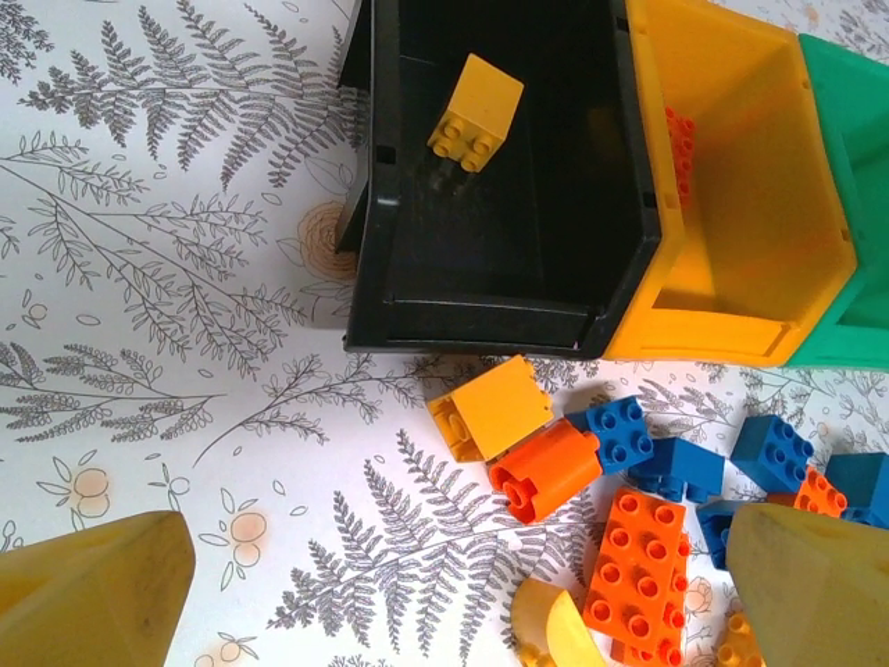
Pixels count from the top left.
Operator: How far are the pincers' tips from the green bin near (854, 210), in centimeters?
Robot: roughly 28.9 centimeters
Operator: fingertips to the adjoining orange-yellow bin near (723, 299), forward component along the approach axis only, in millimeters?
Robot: Looks like 233 millimeters.
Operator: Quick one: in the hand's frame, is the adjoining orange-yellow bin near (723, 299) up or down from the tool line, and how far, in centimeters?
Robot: It's 5.1 centimeters down.
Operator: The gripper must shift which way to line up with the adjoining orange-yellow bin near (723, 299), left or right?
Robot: Easy: right.
